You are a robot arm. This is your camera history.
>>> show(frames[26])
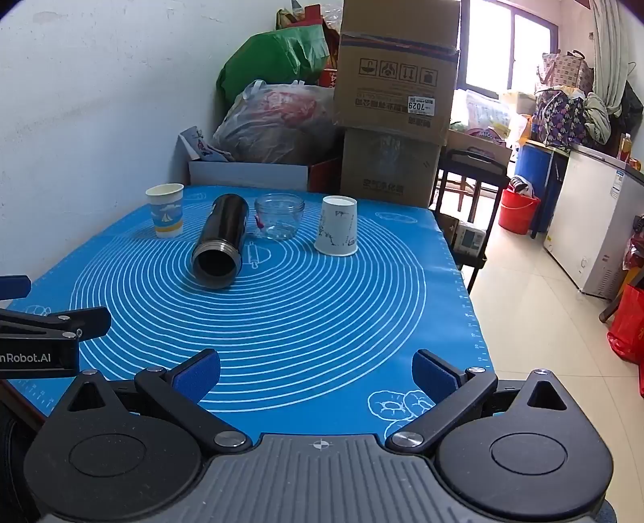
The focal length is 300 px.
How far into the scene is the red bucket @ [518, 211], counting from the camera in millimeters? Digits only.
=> 1869
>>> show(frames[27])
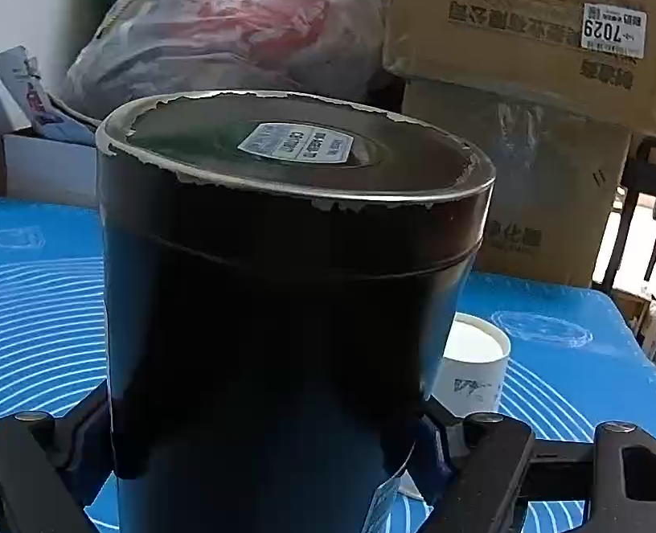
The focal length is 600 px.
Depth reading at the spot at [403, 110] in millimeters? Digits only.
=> 598
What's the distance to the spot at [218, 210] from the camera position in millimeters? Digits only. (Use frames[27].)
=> 72
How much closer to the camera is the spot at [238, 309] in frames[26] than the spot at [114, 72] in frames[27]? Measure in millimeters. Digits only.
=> 279
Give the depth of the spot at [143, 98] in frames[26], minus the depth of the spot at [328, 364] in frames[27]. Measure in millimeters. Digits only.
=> 438
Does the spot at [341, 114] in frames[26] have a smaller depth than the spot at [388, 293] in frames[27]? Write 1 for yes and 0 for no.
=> 0
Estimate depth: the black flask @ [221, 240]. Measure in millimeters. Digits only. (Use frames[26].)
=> 352
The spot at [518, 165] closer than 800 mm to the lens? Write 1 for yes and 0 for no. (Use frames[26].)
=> 0
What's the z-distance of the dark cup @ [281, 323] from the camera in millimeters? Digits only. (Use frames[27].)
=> 78
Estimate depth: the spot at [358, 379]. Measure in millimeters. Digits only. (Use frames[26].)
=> 266
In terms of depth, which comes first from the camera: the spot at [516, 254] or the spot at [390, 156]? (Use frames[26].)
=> spot at [390, 156]
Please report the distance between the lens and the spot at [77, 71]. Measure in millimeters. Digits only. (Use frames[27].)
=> 637
